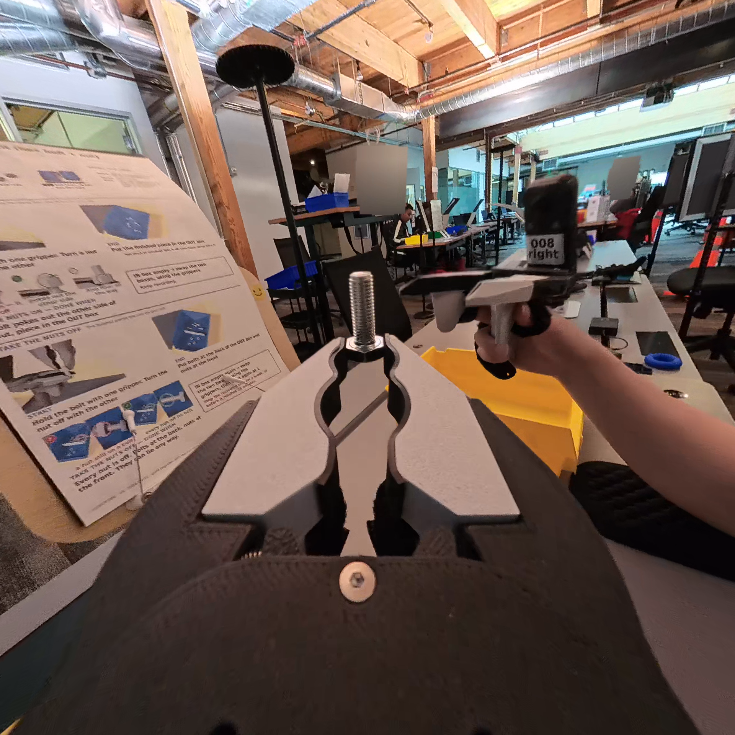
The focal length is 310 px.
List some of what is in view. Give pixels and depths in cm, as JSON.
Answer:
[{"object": "yellow bin", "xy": [517, 397], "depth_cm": 62.0}, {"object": "tilted instruction board", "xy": [119, 318], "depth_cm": 34.1}, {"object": "grey table", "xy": [696, 656], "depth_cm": 26.2}, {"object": "steel bolt", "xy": [361, 306], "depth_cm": 12.6}]

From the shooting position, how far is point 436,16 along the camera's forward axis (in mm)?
4059

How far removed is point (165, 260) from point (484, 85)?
6.34 m

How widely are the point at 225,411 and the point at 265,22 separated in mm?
3458

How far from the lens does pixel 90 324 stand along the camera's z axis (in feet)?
1.05

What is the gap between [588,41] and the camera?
13.340 feet

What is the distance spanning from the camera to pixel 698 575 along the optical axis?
1.038 ft

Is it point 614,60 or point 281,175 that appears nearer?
point 281,175

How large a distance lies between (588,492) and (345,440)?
381mm

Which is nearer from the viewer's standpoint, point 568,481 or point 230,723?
point 230,723

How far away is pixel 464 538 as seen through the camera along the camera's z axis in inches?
2.45

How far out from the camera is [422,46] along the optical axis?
15.539 ft

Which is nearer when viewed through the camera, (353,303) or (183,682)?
(183,682)

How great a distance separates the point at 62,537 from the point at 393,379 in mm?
368

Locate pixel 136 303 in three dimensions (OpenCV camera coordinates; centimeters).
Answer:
(-26.6, -7.4, 35.5)

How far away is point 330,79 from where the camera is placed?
393.8 centimetres

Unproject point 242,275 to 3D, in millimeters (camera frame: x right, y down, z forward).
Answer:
(-185, -136, 456)

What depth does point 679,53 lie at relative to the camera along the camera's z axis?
156.20 inches
